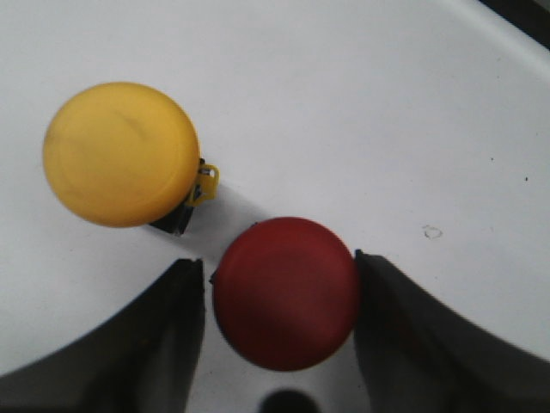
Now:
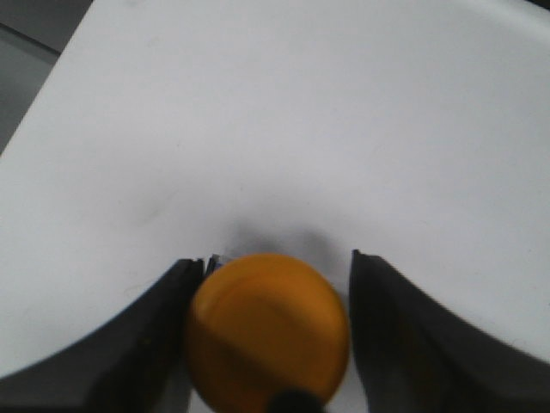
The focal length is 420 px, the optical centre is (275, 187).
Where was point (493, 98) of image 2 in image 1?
[398, 51]
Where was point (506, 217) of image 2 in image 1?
[393, 151]
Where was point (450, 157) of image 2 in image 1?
[355, 94]
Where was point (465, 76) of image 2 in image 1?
[377, 27]
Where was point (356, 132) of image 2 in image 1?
[276, 58]
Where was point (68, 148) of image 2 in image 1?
out of view
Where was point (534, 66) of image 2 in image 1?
[435, 30]
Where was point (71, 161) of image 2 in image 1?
out of view
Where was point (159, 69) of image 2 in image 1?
out of view
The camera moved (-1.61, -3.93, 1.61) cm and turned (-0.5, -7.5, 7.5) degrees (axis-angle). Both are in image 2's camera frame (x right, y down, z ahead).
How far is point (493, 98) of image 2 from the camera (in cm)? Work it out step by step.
In image 1: (398, 51)
Lens distortion: small
Without the rotation = (398, 51) rotated by (0.5, 7.5, -7.5) degrees = (440, 21)
Parallax in y = 21 - 98 = -77 px
Pixels from centre = 21 - 187 = -166 px
Depth = (focal length * move down - pixels from centre * move ahead) / parallax = (420 * (-3.93) - (-166) * 1.61) / (-77) = (-1650.6 - (-267.26)) / (-77) = -1383.34 / (-77) = 18.0 cm
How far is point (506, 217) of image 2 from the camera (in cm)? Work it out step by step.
In image 1: (393, 151)
Lens distortion: small
Without the rotation = (393, 151) rotated by (0.5, 7.5, -7.5) degrees = (449, 126)
Parallax in y = 126 - 217 = -91 px
Pixels from centre = 126 - 187 = -61 px
Depth = (focal length * move down - pixels from centre * move ahead) / parallax = (420 * (-3.93) - (-61) * 1.61) / (-91) = (-1650.6 - (-98.21)) / (-91) = -1552.39 / (-91) = 17.1 cm
